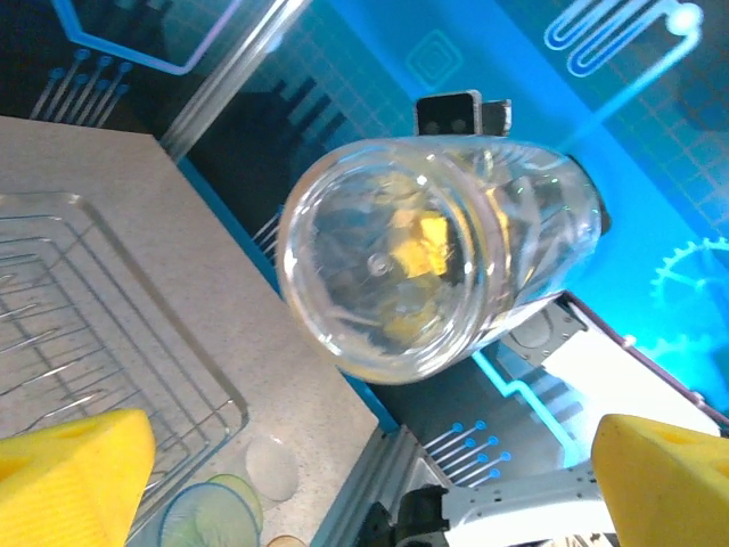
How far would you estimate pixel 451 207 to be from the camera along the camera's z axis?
104 mm

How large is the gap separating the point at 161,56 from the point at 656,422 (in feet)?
2.720

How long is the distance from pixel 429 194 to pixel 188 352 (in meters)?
0.559

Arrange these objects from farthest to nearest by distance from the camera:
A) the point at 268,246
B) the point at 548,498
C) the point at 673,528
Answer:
1. the point at 268,246
2. the point at 548,498
3. the point at 673,528

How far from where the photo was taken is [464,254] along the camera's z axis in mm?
105

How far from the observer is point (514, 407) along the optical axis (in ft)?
2.606

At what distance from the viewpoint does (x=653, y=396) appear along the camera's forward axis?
15.89 inches

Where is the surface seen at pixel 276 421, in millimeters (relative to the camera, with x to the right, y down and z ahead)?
(-125, 210, 629)

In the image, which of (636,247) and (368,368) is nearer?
(368,368)

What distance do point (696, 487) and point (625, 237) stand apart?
0.729 metres

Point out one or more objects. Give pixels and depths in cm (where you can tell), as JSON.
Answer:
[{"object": "glowing walls", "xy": [638, 137], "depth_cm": 65.8}, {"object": "clear cup", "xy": [433, 268]}]

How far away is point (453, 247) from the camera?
10.5 cm

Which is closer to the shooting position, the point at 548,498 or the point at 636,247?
the point at 548,498

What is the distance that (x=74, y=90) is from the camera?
0.653m

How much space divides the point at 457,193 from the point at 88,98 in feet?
2.546

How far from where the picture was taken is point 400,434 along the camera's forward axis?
0.840 meters

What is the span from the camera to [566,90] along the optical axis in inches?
26.61

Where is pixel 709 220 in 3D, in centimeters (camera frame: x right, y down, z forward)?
(51.2, -7.8, 65.1)
